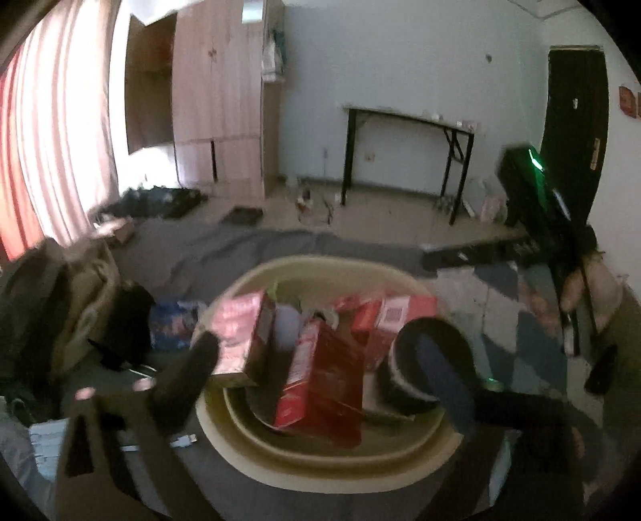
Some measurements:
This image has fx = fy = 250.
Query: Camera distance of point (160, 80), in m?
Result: About 1.188 meters
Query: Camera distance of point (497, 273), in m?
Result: About 0.356 meters
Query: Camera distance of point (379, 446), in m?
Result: About 0.158 meters
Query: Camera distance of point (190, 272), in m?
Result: About 0.326 meters
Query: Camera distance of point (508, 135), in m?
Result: About 1.459 meters
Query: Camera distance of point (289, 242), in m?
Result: About 0.395 meters
